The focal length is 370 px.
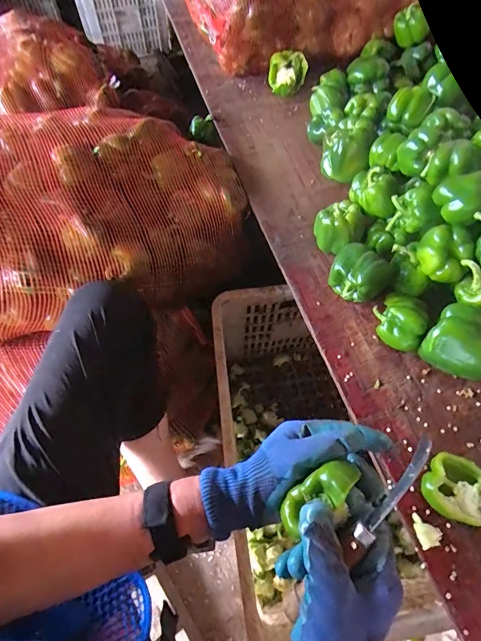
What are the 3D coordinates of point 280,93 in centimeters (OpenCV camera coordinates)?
(9.1, -51.8, 84.2)

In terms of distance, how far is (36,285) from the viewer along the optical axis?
21.50 inches

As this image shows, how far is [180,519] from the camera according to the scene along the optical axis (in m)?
0.31

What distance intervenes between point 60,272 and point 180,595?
60.9 centimetres

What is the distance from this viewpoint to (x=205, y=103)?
0.85 metres

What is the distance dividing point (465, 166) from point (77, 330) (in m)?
0.58

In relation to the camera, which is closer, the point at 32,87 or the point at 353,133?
the point at 353,133

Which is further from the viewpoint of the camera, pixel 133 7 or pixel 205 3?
pixel 133 7

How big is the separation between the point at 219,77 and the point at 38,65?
434mm

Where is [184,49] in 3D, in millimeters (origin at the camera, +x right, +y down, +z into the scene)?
(-139, -678, 922)

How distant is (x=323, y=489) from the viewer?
0.30m

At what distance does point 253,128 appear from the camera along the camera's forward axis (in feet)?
2.63

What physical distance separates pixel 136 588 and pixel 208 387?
1.249 ft

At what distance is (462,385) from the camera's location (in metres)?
0.51

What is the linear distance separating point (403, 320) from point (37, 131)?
676mm

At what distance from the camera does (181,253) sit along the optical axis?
667 mm

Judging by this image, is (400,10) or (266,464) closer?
(266,464)

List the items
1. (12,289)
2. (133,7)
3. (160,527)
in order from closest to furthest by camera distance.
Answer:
(160,527) < (12,289) < (133,7)

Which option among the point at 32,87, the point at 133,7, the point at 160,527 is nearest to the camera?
the point at 160,527

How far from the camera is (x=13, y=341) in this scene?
63.3cm

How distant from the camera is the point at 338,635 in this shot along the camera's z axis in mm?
249

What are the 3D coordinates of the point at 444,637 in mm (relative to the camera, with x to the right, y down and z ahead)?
(349, 542, 629)

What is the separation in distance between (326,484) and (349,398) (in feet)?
0.74
